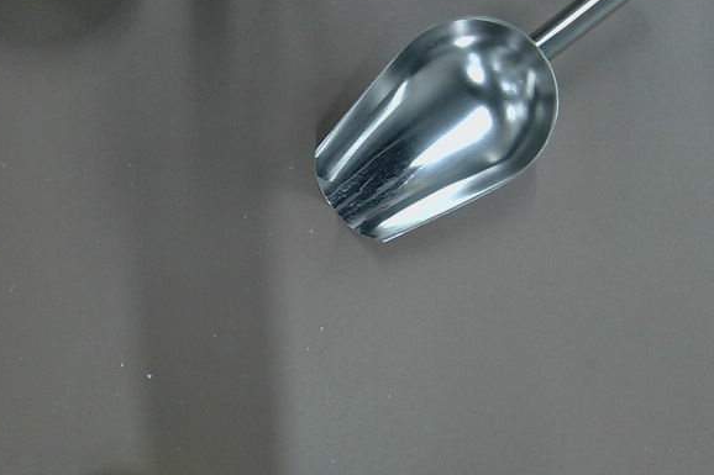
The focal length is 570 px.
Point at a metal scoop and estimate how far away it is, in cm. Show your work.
Position in the image: (442, 127)
Edge pixels: (483, 17), (545, 142)
Size in pixels = √((545 - 483)² + (142 - 17)²) = 140 px
Physical size ≈ 7.9 cm
Distance = focal length × physical size / size in pixels = 570 × 7.9 / 140 = 32.2 cm
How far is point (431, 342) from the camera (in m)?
0.370
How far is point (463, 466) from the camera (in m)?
0.373
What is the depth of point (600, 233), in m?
0.363
